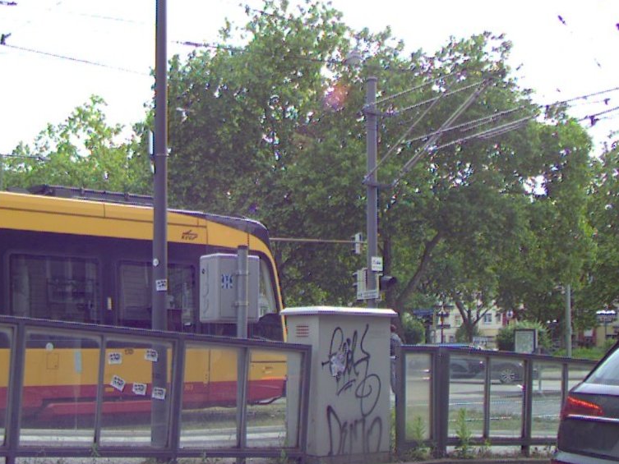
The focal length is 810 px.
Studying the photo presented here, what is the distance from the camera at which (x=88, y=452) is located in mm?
5369

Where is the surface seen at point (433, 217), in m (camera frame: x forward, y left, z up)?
(50.22, -6.93, 0.72)

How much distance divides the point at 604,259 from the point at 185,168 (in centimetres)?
4916

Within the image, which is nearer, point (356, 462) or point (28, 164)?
point (356, 462)

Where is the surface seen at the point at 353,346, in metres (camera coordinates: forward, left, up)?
(6.82, -0.35, -0.91)

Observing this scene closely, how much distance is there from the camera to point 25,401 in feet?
34.9

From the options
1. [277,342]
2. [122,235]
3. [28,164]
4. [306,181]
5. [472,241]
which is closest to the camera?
[277,342]

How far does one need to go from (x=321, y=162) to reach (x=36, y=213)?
3366 centimetres

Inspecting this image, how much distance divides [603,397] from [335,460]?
1.96 metres

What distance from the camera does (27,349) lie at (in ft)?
35.0

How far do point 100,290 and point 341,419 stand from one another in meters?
5.87

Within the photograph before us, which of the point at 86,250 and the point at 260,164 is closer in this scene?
the point at 86,250

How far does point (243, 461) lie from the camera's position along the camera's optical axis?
19.9 ft

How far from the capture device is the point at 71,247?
37.2ft

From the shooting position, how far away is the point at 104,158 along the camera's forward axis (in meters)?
54.2

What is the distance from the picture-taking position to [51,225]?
11.2 meters

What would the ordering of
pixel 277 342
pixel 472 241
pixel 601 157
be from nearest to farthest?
pixel 277 342 → pixel 472 241 → pixel 601 157

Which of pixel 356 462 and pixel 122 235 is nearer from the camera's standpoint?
pixel 356 462

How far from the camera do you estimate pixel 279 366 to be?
6.71 m

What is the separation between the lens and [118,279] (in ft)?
47.4

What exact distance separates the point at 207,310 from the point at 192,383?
22.0ft

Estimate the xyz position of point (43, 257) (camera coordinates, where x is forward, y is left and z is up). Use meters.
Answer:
(13.23, 4.49, -0.36)

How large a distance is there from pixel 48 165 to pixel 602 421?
53.2 m
